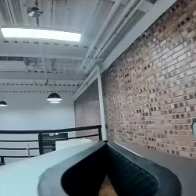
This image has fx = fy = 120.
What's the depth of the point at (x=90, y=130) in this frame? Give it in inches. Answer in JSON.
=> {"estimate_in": 183.3}
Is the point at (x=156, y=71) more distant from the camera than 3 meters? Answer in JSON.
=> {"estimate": false}
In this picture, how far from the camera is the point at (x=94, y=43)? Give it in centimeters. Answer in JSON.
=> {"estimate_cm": 219.3}
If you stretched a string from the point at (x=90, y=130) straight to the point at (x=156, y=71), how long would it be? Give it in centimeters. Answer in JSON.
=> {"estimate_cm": 377.9}
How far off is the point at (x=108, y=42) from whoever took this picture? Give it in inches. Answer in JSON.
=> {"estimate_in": 86.6}
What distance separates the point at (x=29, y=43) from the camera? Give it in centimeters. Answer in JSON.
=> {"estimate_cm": 248.7}
